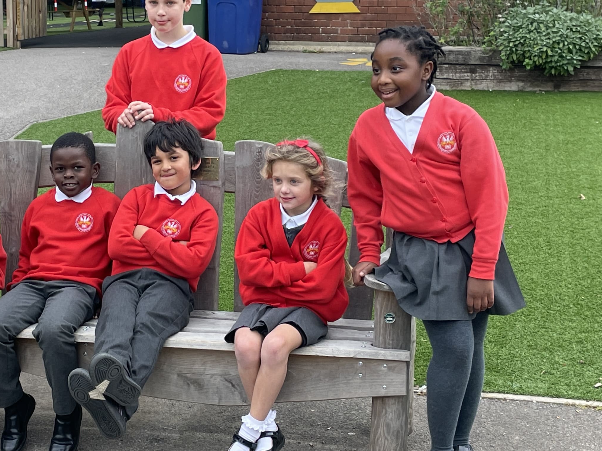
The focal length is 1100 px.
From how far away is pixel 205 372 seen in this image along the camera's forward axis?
3.83 m

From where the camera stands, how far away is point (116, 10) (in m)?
21.6

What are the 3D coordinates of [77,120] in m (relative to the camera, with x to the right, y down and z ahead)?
(-2.09, -0.99, 10.13)

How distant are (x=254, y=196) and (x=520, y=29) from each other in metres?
7.12

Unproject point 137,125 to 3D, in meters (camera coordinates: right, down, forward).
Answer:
(-0.66, -0.41, 4.38)

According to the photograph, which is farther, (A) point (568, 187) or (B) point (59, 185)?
(A) point (568, 187)

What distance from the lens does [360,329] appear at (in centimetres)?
403

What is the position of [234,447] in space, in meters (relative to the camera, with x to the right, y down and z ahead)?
(-0.22, 0.74, 3.67)

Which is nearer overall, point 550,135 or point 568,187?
point 568,187

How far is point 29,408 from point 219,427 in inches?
28.8

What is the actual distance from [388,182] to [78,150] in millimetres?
1263

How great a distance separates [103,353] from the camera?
362cm

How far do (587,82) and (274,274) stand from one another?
7768mm

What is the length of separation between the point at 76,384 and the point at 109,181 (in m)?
1.03

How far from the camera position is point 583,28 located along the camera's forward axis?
35.0 ft

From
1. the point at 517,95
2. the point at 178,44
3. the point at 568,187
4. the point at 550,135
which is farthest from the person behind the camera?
the point at 517,95

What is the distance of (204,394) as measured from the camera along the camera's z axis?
3850 mm

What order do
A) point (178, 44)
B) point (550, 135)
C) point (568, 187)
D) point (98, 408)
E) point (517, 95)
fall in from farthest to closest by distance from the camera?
point (517, 95)
point (550, 135)
point (568, 187)
point (178, 44)
point (98, 408)

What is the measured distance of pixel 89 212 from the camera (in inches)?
166

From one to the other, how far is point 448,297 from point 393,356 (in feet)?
1.01

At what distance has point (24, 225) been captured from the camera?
426cm

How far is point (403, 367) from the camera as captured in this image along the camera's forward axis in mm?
3724

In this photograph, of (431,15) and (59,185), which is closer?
(59,185)
